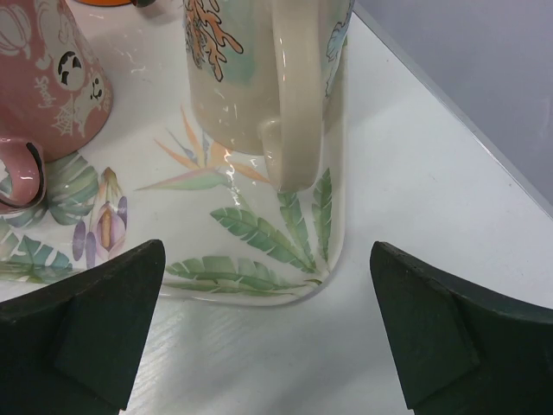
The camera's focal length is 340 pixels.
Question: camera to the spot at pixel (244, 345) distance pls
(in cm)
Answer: 17.6

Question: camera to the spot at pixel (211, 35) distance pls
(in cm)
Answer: 14.8

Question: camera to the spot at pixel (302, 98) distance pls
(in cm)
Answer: 13.7

